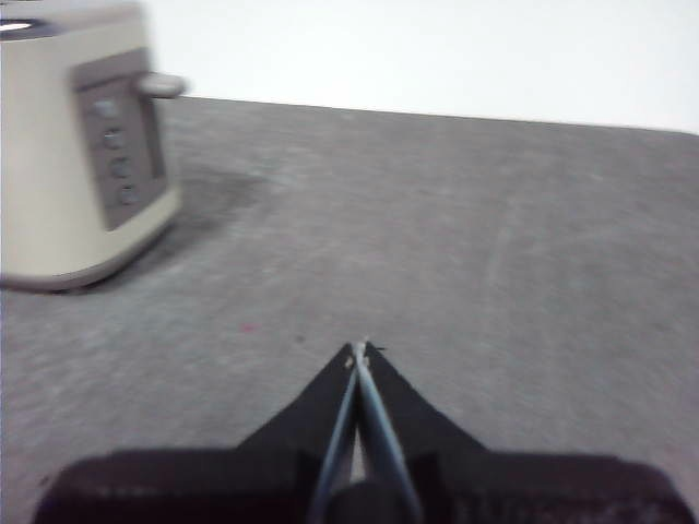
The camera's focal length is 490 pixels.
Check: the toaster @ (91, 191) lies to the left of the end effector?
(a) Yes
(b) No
(a) Yes

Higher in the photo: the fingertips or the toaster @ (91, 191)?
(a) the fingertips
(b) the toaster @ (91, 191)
(b) the toaster @ (91, 191)

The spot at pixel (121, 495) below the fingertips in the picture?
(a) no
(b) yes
(b) yes

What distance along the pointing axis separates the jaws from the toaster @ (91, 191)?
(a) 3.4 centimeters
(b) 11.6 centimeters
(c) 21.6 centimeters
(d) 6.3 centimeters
(c) 21.6 centimeters

